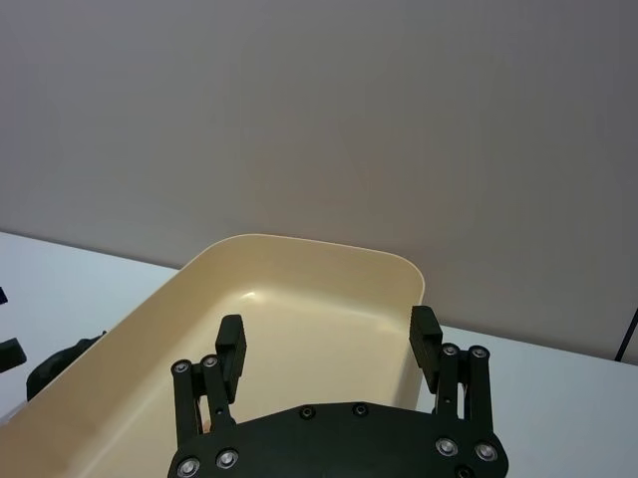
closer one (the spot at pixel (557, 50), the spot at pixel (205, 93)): spot at pixel (557, 50)
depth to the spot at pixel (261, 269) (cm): 47.1
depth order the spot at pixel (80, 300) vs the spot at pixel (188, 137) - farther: spot at pixel (80, 300)
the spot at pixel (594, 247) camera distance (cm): 32.9
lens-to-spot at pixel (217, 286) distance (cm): 46.5
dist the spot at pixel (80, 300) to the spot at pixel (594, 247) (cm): 60.4
